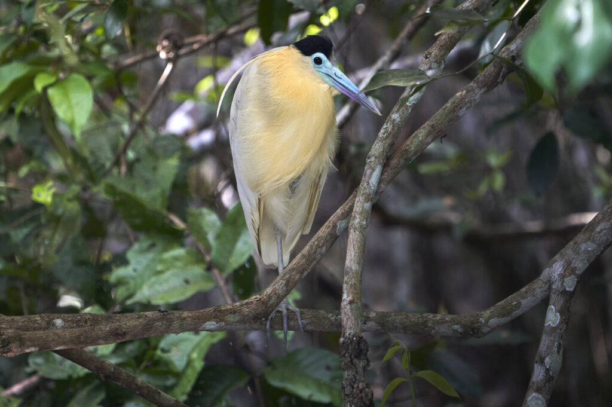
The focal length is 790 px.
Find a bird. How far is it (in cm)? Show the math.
Location: (285, 143)
Opposite edges: (268, 336), (300, 40)
Span in the image = √((300 - 268)² + (336 - 40)²) = 298 px
Real span ≈ 36.0 cm
Distance from the camera = focal length · real span / span in the image = 790 · 36.0 / 298 = 95.4 cm
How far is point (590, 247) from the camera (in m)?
0.762
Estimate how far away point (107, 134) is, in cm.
123.4
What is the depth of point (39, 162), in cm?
114.6
